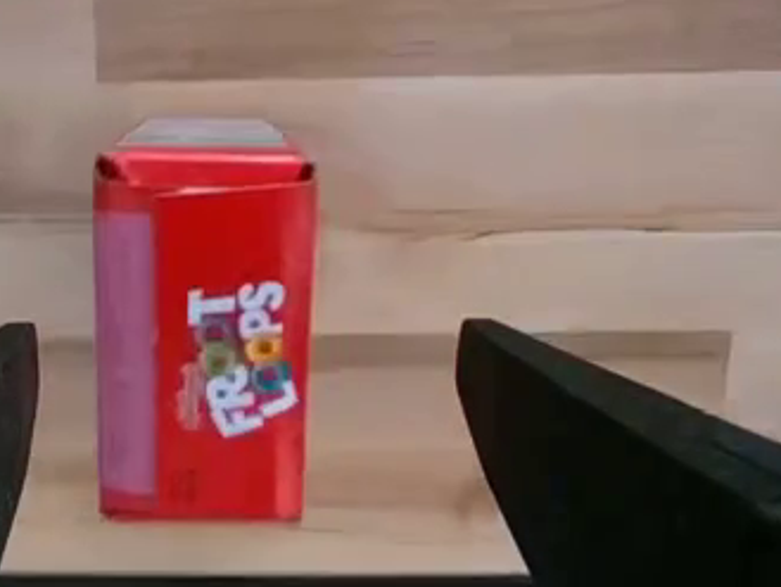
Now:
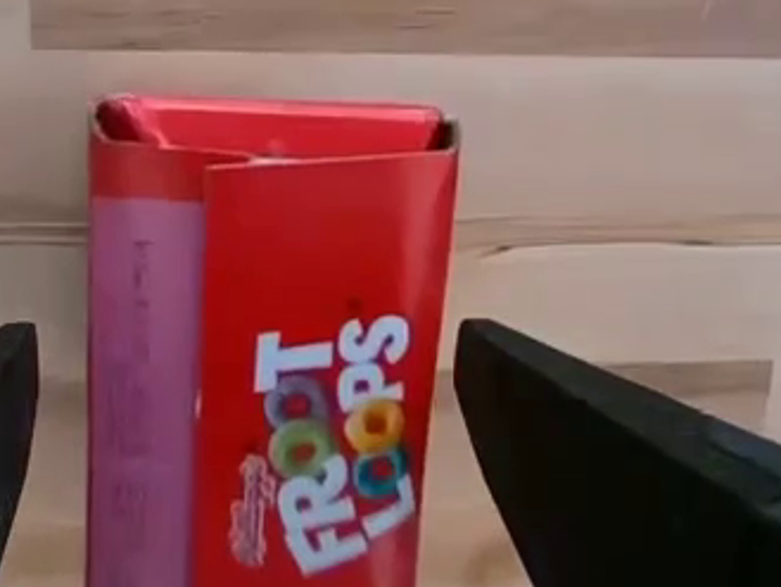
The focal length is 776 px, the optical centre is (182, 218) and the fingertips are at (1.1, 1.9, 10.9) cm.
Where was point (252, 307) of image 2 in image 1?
[184, 276]
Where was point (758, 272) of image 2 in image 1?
[718, 255]
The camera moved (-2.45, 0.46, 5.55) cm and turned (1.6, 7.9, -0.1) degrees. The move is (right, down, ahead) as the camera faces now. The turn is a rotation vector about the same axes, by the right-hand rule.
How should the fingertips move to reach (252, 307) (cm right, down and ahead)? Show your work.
In image 1: (184, 276)
Lens distortion: small
Corrected for the turn = (184, 276) rotated by (-1.6, -7.9, 0.1) degrees = (76, 298)
Shift in x = 76 − 252 = -176 px
Pixels from centre = 76 − 182 = -106 px
Depth = (focal length × move right − pixels from centre × move ahead) ÷ shift = (776 × (-2.45) − (-106) × 5.55) ÷ (-176) = (-1901.2 − (-588.3)) ÷ (-176) = -1312.9 ÷ (-176) = 7.5 cm
Right of the camera = (x − centre x) × depth ÷ focal length = (252 − 182) × 7.5 ÷ 776 = 0.7 cm
Down from the camera = (y − centre y) × depth ÷ focal length = (307 − 218) × 7.5 ÷ 776 = 0.9 cm
Offset = (right, down, depth) − fingertips = (0.7, 0.9, 7.5) − (1.1, 1.9, 10.9) = (-0.4, -1.0, -3.4) cm
Is that point where the fingertips would close? no
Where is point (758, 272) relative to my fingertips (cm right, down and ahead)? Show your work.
In image 1: (718, 255)
Lens distortion: small
Corrected for the turn = (718, 255) rotated by (-1.6, -7.9, 0.1) degrees = (573, 274)
Shift in x = 573 − 758 = -185 px
Pixels from centre = 573 − 182 = 391 px
Depth = (focal length × move right − pixels from centre × move ahead) ÷ shift = (776 × (-2.45) − 391 × 5.55) ÷ (-185) = (-1901.2 − 2170.05) ÷ (-185) = -4071.25 ÷ (-185) = 22.0 cm
Right of the camera ≈ 16.5 cm
Down from the camera ≈ 1.5 cm
Offset = (right, down, depth) − fingertips = (16.5, 1.5, 22.0) − (1.1, 1.9, 10.9) = (15.4, -0.4, 11.1) cm
Is that point where the fingertips would close? no
